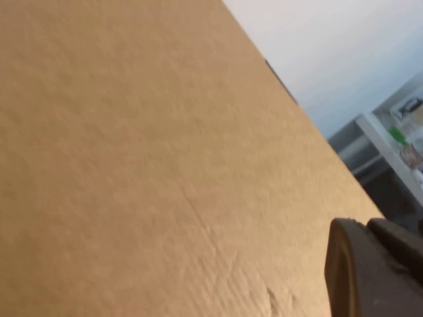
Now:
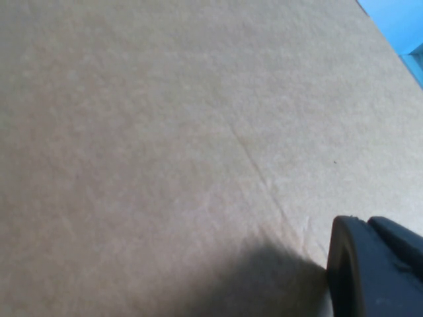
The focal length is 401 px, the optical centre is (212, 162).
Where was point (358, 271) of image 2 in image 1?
on the gripper
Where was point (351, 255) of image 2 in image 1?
on the gripper
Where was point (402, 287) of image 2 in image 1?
on the gripper
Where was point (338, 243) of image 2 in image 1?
on the gripper
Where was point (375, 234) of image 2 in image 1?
on the gripper
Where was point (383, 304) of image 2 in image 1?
on the gripper
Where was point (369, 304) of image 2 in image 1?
on the gripper
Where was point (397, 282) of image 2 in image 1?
on the gripper
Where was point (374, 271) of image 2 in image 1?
on the gripper
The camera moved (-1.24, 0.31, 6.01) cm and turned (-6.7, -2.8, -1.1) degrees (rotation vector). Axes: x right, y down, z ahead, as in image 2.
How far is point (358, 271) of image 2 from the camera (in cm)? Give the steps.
Match in image 1: it moves with the camera, so can't triangulate
Depth by eye ≈ 8.6 cm
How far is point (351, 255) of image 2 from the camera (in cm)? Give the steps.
Match in image 1: it moves with the camera, so can't triangulate
Depth by eye ≈ 9.4 cm
